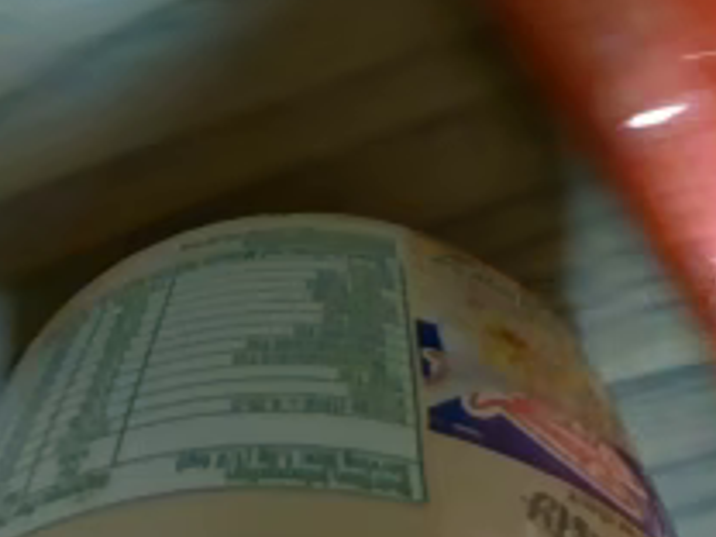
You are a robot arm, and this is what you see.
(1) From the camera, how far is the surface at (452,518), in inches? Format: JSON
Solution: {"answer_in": 2.9}
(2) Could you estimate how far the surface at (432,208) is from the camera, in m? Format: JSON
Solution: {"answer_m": 0.118}
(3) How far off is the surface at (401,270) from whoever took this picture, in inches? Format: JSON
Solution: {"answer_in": 4.0}
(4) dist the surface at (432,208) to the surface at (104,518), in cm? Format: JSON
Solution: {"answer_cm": 5.6}
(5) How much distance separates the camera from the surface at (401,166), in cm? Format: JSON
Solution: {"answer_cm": 11.6}
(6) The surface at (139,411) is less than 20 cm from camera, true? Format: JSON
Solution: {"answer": true}
